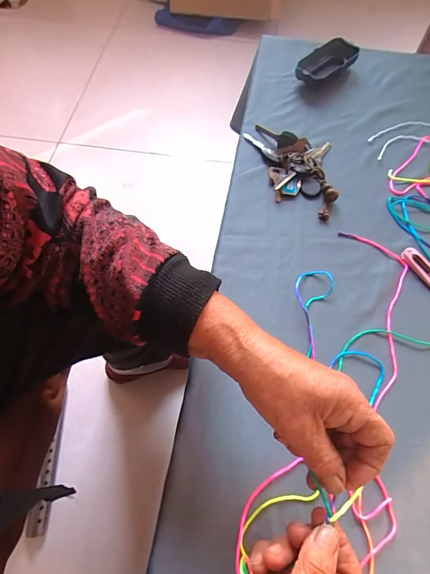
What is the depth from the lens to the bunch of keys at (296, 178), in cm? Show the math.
Opposite edges: (243, 133), (328, 220)
Actual span across the view ≈ 16.1 cm
Apparent span = √((328 − 243)² + (220 − 133)²) = 122 px
Focal length ≈ 340 px
Distance = focal length × actual span / apparent span = 340 × 16.1 / 122 = 44.9 cm
